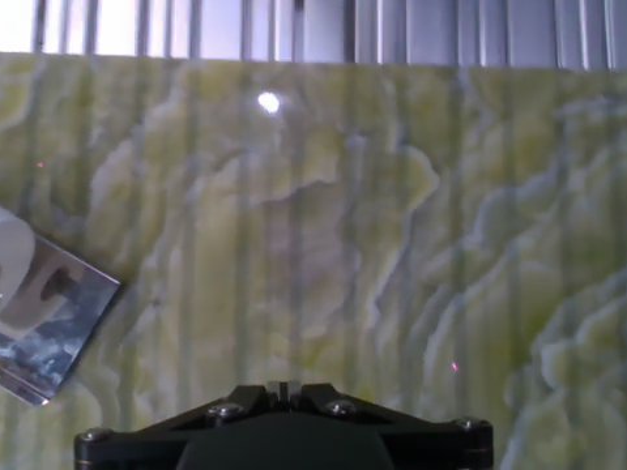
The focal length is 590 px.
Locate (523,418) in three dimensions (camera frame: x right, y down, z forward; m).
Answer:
(0.149, 0.130, 0.427)

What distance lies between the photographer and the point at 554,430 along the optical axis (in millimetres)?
428

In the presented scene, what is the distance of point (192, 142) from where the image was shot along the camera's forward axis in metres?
0.437

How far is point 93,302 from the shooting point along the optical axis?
41.4 cm

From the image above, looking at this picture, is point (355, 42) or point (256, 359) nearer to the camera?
point (256, 359)

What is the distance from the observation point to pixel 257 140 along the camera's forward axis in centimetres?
44.0

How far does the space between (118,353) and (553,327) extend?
0.313m

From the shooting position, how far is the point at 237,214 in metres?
0.433

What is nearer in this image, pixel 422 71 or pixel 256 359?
pixel 256 359

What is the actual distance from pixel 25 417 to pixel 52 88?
0.239 meters

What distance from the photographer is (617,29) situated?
465 mm

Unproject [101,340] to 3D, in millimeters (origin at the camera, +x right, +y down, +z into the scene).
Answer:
(-151, 75, 418)

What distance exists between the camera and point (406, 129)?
1.464 feet

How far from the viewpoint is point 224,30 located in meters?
0.450

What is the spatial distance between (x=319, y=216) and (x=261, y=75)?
11.6 cm

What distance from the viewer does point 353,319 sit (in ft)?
1.405

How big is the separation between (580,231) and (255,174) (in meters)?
0.244

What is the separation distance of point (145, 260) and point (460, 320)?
23.3cm

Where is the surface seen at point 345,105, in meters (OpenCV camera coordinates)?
(0.024, -0.098, 0.446)
